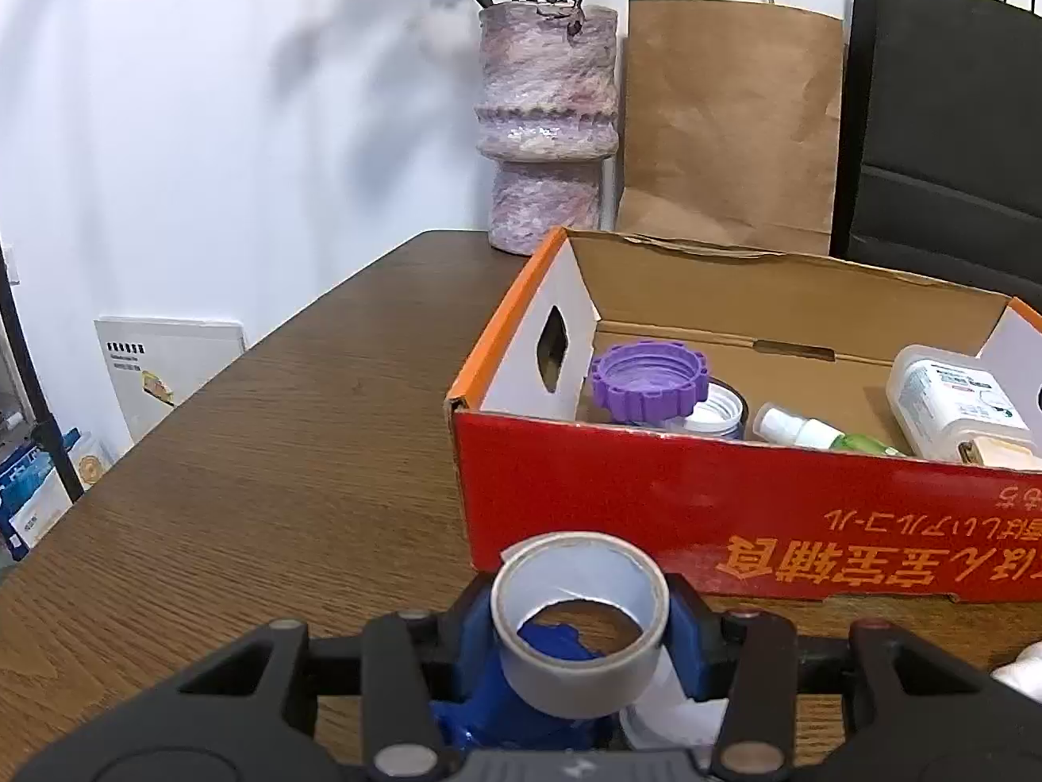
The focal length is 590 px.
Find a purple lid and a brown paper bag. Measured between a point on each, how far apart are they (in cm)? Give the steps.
Purple lid: pixel (646, 383), depth ≈ 26.6 cm
Brown paper bag: pixel (734, 90), depth ≈ 47.1 cm
Difference in the image plane ≈ 32.4 cm
Depth difference = 47.1 - 26.6 = 20.5 cm
Distance = sqrt(difference in the image plane^2 + depth difference^2) = sqrt(32.4^2 + 20.5^2) = 38.3 cm
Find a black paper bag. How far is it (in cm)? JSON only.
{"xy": [972, 104], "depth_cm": 38.0}
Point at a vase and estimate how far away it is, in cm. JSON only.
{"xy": [548, 57], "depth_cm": 43.0}
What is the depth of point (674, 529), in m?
0.19
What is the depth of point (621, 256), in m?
0.37
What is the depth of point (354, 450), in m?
0.28
